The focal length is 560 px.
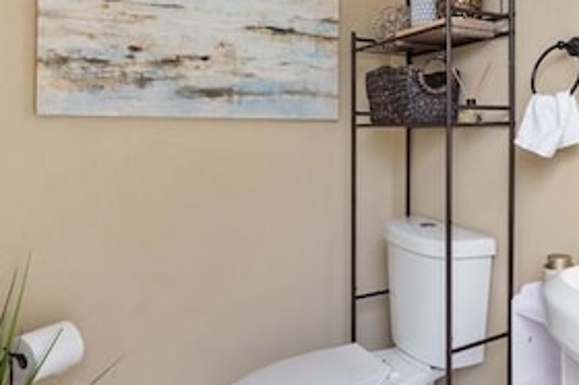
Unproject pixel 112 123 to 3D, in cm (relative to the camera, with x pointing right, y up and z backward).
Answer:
(-51, 23, -189)

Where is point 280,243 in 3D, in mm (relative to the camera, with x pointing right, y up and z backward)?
(-9, -170, -2108)

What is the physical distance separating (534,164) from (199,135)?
3.60 feet

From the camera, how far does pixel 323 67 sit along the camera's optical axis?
2.05 m

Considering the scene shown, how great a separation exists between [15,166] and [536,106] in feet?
4.84

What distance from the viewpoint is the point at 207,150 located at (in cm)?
199

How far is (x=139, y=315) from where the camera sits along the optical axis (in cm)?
200

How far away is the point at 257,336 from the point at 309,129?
74 centimetres

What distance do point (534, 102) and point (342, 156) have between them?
0.91m

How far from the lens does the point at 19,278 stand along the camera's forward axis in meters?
1.88

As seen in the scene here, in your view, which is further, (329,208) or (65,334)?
(329,208)

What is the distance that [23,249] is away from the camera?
6.16 feet

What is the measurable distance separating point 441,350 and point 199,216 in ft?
2.94

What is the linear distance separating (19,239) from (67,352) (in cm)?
37

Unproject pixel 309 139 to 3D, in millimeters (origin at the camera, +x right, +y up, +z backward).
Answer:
(86, 200, -2091)

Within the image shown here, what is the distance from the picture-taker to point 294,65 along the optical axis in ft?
6.61

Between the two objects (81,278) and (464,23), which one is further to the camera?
(81,278)

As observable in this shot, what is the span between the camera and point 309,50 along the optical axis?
2.02 metres

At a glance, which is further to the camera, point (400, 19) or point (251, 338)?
point (251, 338)

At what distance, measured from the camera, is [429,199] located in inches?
79.1

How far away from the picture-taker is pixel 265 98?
200cm
